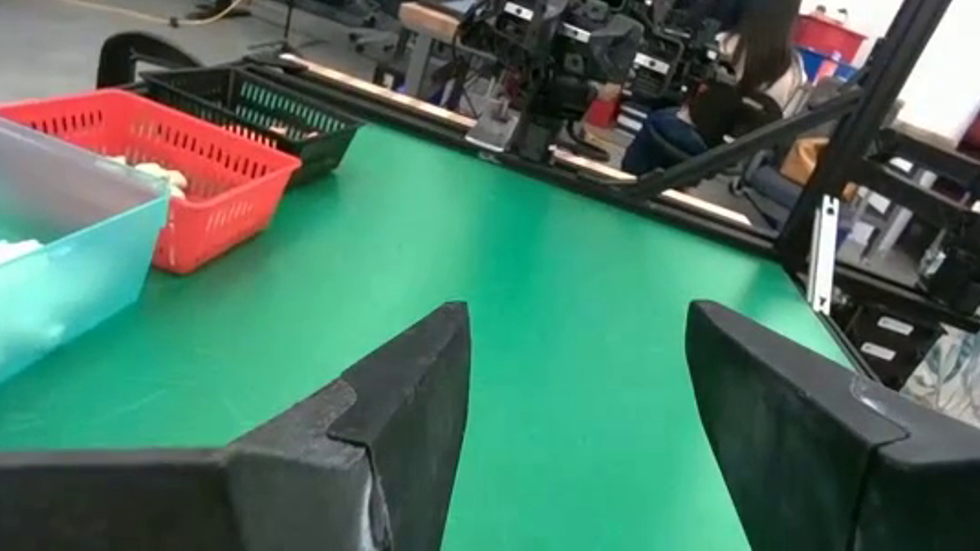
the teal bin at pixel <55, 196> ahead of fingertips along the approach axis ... 8.5in
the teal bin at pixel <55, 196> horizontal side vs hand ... left
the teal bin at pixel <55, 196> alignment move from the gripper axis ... left 10.7in, then down 1.6in
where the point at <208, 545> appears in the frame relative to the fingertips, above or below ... below
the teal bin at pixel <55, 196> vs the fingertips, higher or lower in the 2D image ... higher
